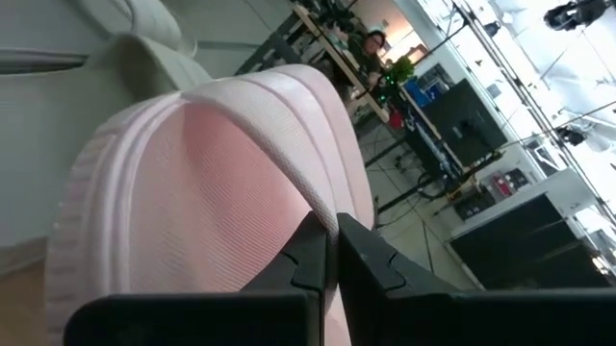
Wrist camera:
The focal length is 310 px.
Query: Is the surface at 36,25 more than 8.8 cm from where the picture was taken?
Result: yes
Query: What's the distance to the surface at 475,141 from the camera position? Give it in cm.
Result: 270.8 cm
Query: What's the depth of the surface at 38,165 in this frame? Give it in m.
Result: 0.132 m
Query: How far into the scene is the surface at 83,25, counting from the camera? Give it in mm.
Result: 191 mm
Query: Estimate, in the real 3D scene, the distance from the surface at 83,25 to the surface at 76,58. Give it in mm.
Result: 31 mm
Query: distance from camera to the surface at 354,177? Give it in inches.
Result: 5.3 in
